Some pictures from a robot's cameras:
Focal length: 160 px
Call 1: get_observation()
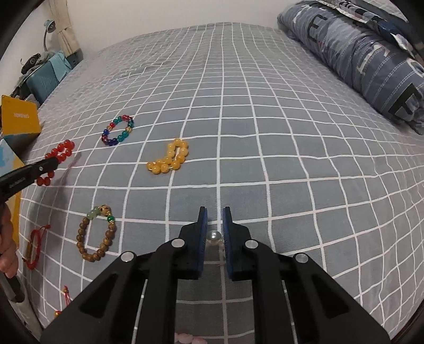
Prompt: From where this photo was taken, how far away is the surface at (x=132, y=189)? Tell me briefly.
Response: Close to 16.3 cm.

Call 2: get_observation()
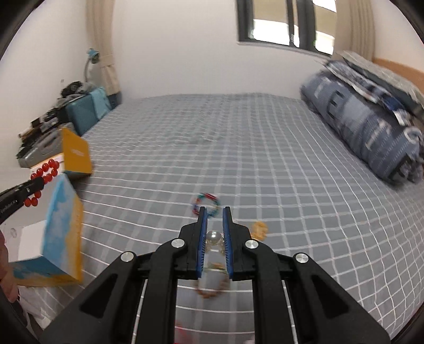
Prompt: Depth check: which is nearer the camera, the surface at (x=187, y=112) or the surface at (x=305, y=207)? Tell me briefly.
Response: The surface at (x=305, y=207) is nearer.

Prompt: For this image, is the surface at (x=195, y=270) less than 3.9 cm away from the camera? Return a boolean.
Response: false

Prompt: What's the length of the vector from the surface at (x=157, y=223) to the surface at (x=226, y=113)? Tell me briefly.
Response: Close to 71.8 cm.

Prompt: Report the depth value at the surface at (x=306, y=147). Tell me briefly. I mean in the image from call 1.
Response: Somewhere near 19.0 cm.

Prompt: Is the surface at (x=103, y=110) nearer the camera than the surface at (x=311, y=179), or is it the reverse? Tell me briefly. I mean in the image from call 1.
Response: The surface at (x=311, y=179) is closest.

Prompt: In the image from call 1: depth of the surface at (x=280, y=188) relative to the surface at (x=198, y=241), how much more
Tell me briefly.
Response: The surface at (x=280, y=188) is 8.2 cm farther back.

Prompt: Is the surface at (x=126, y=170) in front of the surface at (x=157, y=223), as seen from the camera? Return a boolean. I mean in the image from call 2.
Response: false

